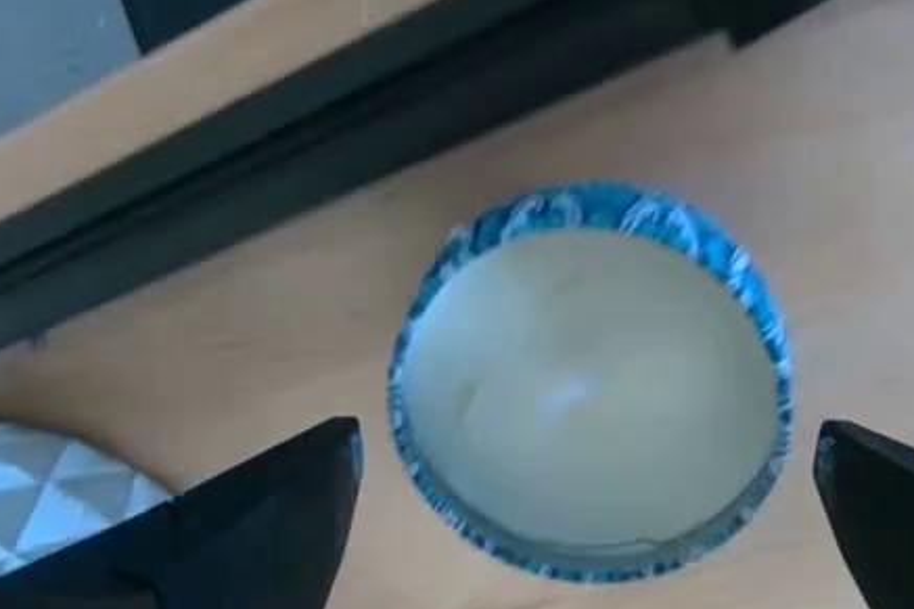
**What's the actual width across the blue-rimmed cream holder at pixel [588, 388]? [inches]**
About 2.3 inches

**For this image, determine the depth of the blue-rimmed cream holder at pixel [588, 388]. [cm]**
About 10.3 centimeters

